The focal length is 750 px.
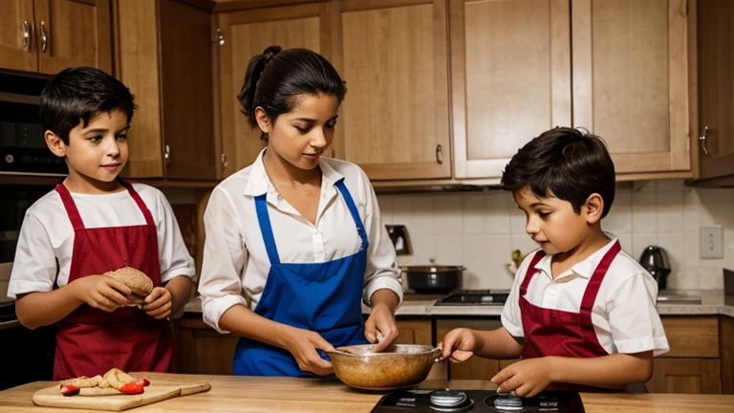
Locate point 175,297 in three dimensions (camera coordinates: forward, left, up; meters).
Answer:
(1.79, 0.46, -0.22)

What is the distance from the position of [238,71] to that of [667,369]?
204 centimetres

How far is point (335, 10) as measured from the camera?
3062mm

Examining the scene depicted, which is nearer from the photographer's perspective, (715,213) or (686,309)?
(686,309)

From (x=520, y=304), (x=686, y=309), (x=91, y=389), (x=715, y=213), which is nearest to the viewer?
(x=91, y=389)

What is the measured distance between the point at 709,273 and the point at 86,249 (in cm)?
246

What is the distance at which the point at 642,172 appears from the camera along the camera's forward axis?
9.29 ft

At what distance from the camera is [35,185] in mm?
2496

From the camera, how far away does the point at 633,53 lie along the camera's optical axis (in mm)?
2816

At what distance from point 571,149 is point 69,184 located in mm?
1177

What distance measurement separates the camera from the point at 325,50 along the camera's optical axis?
308 cm

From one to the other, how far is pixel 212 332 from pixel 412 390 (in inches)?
72.6

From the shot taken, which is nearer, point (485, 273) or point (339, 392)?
point (339, 392)

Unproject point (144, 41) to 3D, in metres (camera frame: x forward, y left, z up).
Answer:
(2.85, 0.84, 0.62)

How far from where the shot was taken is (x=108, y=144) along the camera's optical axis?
5.73ft

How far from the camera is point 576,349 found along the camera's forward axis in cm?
144

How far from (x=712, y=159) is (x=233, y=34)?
1942mm

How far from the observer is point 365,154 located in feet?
10.1

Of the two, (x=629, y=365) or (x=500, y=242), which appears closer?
(x=629, y=365)

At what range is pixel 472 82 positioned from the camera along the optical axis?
2.95 metres

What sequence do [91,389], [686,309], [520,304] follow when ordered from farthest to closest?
1. [686,309]
2. [520,304]
3. [91,389]

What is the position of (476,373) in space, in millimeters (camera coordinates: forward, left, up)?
(2744, -399, -609)

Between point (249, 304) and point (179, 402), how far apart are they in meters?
0.39
